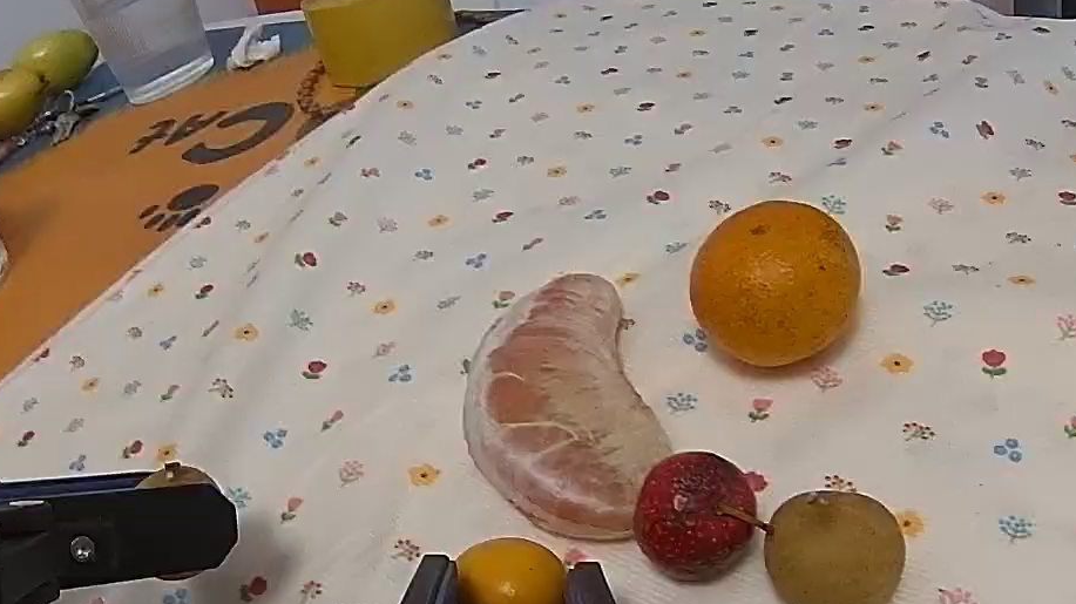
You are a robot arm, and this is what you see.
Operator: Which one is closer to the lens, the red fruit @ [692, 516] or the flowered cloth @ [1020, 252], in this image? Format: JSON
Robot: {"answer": "red fruit"}
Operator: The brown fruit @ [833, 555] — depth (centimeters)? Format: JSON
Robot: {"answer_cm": 15.4}
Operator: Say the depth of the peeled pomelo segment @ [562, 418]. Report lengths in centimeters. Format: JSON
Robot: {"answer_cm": 20.2}
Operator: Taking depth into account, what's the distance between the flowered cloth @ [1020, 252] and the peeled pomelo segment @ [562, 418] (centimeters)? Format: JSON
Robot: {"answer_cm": 14.7}
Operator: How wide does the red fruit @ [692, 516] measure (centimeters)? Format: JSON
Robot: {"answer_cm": 2.5}
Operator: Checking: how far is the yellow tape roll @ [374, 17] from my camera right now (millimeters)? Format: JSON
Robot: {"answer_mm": 433}
